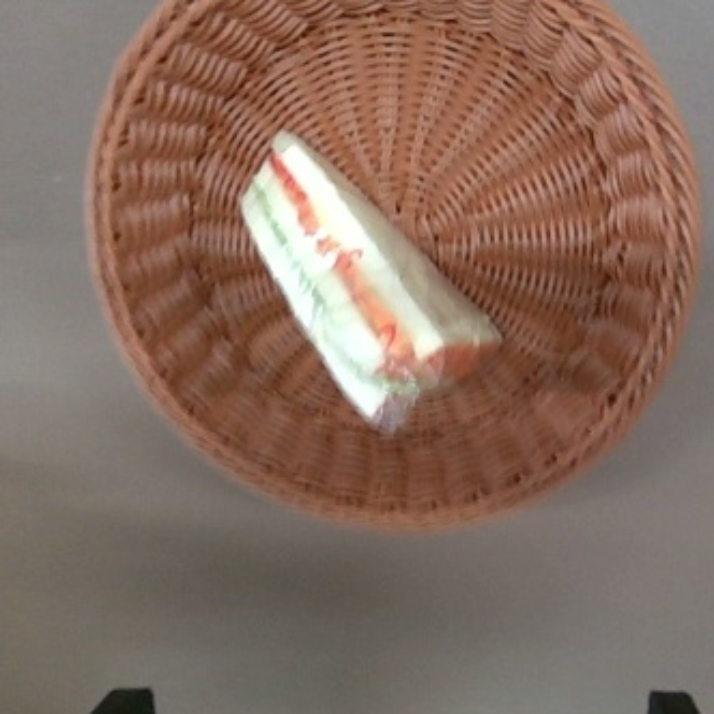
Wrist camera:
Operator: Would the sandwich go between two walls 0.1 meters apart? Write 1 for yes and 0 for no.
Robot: 1
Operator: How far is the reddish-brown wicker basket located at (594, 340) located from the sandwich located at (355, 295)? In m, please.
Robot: About 0.144 meters
